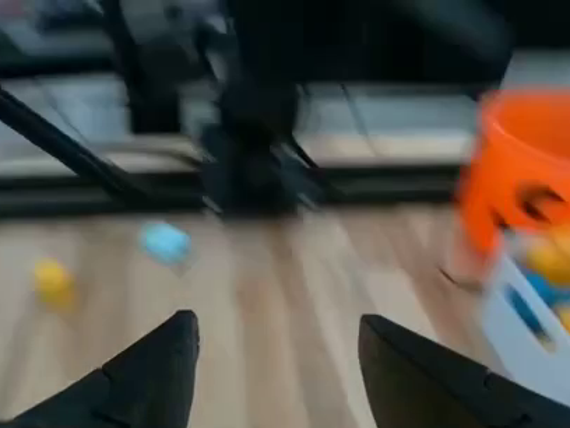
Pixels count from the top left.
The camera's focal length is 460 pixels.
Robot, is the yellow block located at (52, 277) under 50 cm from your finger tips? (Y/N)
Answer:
Y
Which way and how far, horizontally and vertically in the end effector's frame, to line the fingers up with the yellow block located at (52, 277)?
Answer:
Aligning the claw with the yellow block located at (52, 277) in the gripper's frame takes 17.2 cm to the left and 10.4 cm down.
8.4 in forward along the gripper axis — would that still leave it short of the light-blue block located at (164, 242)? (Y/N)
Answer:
Y
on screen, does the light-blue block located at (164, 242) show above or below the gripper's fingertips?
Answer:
In the image, the light-blue block located at (164, 242) is above the gripper's fingertips.
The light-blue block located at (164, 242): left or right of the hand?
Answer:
From what I can see, left.
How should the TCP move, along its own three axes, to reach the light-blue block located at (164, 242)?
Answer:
Shift 8.5 cm to the left, 9.6 cm down and 34.0 cm forward.
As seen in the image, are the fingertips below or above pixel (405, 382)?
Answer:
In the image, the fingertips are above pixel (405, 382).
